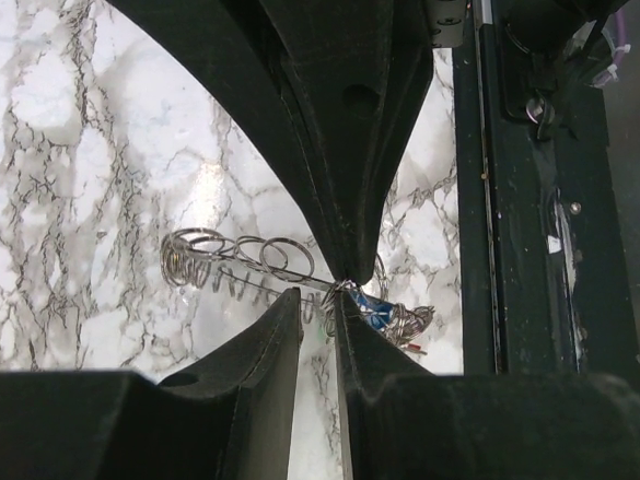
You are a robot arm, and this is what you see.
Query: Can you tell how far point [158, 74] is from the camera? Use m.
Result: 0.350 meters.
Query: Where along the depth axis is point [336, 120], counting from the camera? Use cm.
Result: 9.5 centimeters.
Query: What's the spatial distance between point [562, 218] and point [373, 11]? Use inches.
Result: 14.7 inches.
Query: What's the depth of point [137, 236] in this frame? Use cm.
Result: 31.1 centimeters.
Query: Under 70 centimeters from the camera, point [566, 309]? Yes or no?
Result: Yes.
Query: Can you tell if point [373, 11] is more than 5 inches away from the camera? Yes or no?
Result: No.
